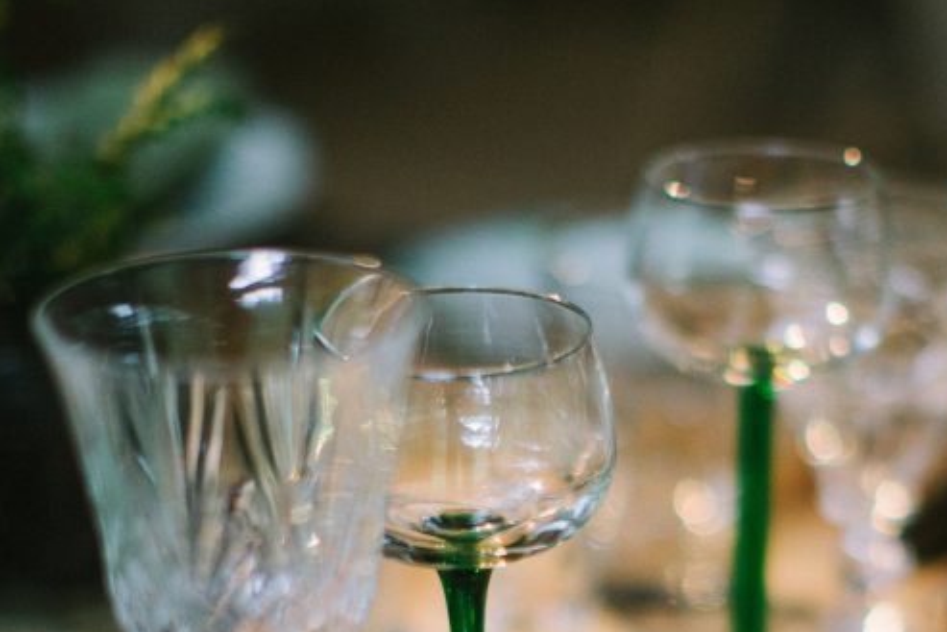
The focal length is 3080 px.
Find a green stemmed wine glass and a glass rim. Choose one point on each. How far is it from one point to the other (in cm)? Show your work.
Green stemmed wine glass: pixel (485, 517), depth ~ 70.1 cm
Glass rim: pixel (208, 260), depth ~ 70.9 cm
Difference across the image ~ 8.8 cm
Depth difference = 70.9 - 70.1 = 0.8 cm
Total distance = sqrt(difference across the image**2 + depth difference**2) = sqrt(8.8**2 + 0.8**2) = 8.8 cm
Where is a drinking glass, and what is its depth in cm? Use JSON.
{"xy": [246, 621], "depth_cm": 64.2}
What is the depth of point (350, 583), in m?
0.652
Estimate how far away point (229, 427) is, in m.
0.661
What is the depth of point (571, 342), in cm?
70.2
